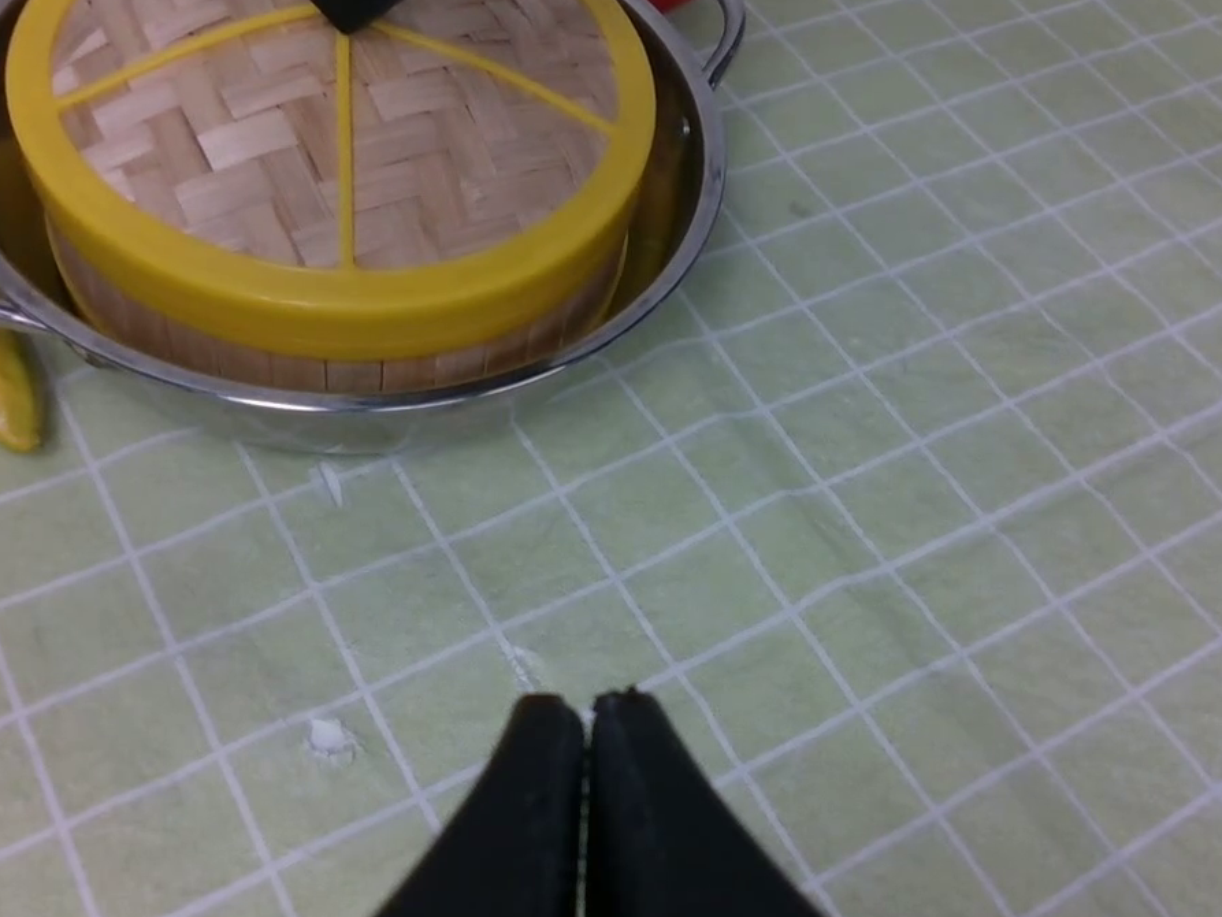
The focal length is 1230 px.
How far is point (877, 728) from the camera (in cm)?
41.3
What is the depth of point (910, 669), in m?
0.428
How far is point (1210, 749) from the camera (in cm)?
42.7
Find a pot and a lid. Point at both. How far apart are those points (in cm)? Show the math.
Pot: pixel (279, 418), depth ~ 37.6 cm
Lid: pixel (353, 195), depth ~ 38.7 cm
Difference across the image ~ 7.3 cm
Depth difference = 38.7 - 37.6 = 1.1 cm
Total distance = sqrt(difference across the image**2 + depth difference**2) = sqrt(7.3**2 + 1.1**2) = 7.4 cm
